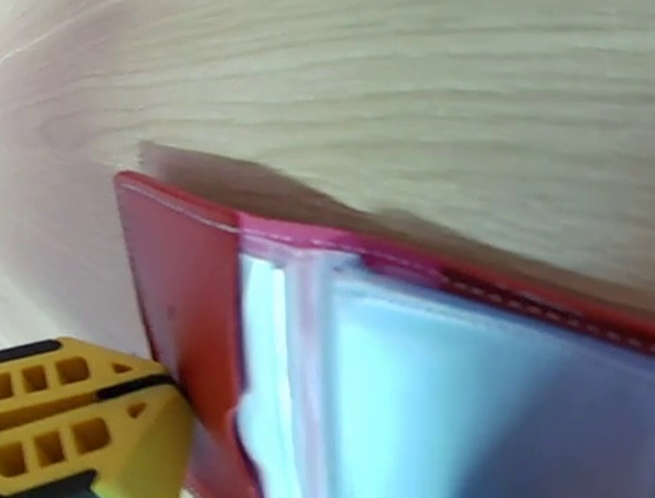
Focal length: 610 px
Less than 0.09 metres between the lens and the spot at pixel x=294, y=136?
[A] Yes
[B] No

[B]

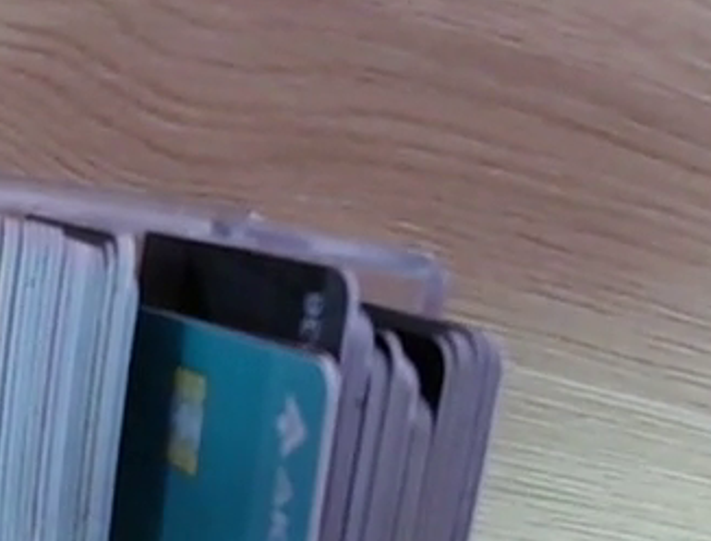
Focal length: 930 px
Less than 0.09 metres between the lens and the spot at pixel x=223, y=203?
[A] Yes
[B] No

[B]

